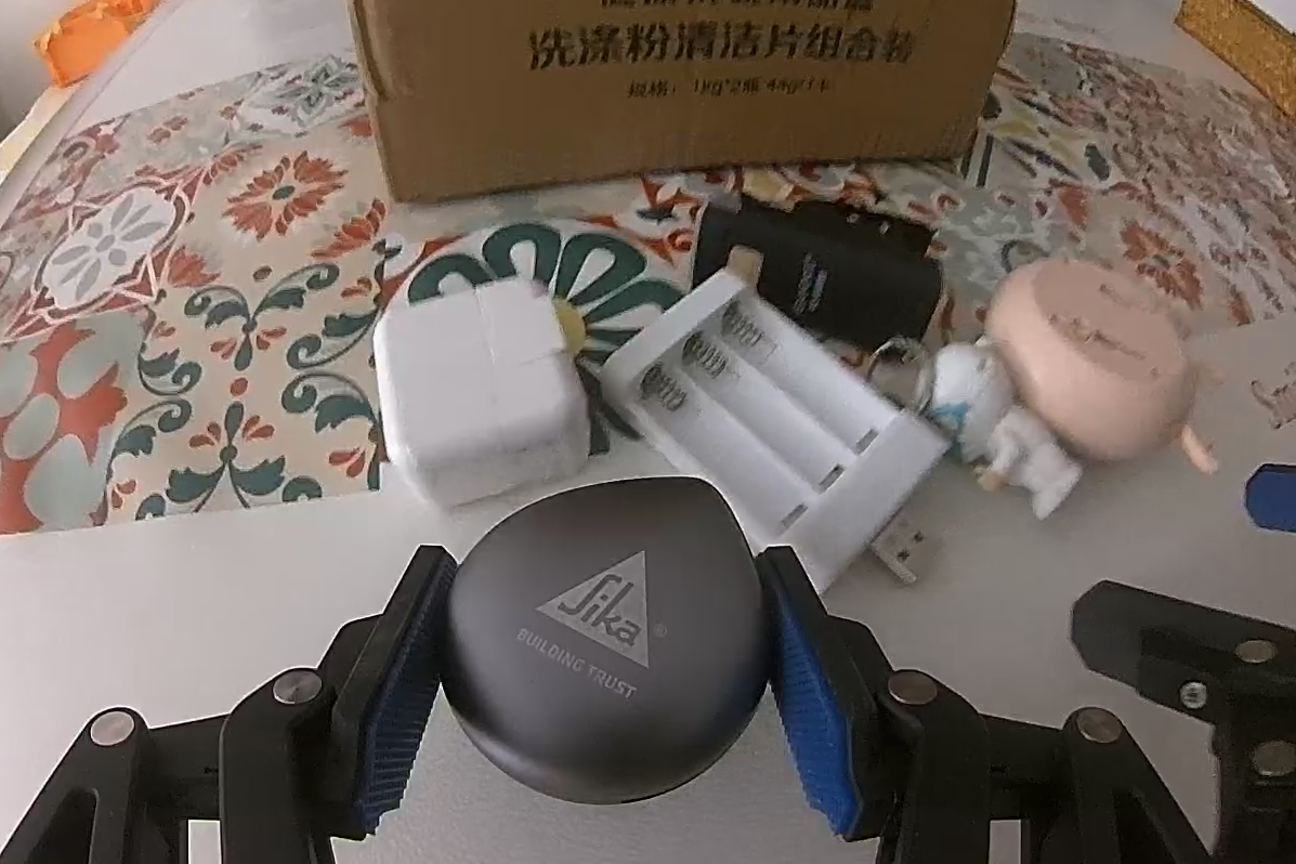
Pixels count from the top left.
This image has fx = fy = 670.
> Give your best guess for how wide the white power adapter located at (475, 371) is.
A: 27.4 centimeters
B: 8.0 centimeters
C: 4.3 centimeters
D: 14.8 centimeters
C
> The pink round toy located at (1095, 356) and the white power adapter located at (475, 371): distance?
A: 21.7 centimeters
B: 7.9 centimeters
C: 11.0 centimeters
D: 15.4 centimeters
D
